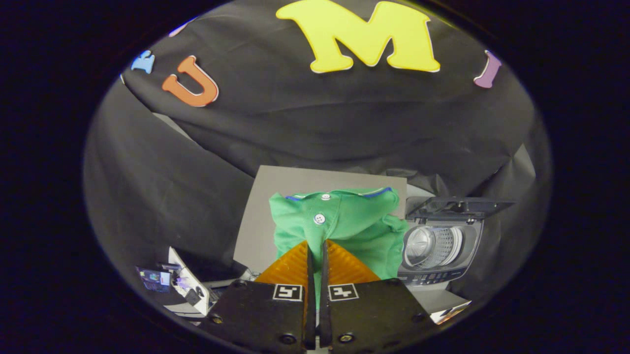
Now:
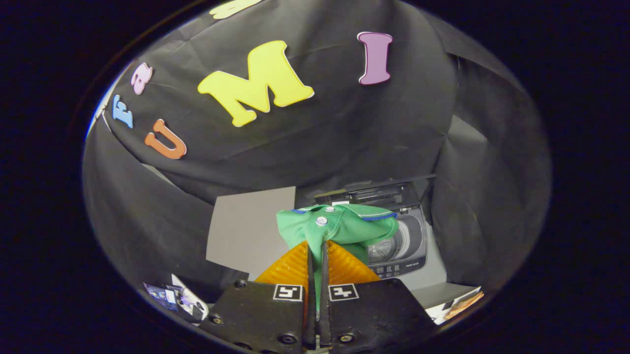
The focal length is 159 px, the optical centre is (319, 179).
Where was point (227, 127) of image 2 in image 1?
[296, 70]
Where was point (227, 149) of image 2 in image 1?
[280, 100]
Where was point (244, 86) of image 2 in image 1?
[358, 26]
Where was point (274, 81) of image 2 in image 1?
[401, 38]
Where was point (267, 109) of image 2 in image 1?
[373, 62]
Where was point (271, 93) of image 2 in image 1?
[391, 47]
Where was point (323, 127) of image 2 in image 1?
[415, 106]
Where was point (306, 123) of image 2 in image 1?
[402, 95]
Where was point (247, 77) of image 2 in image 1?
[366, 19]
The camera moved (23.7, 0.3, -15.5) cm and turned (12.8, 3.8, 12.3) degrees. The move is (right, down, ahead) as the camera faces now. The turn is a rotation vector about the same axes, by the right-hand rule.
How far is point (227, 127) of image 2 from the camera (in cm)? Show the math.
Same point in image 1: (296, 70)
Lens distortion: too large to triangulate
Estimated depth ≈ 55.5 cm
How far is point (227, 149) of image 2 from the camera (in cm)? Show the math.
Same point in image 1: (280, 100)
Lens distortion: too large to triangulate
Estimated depth ≈ 69.3 cm
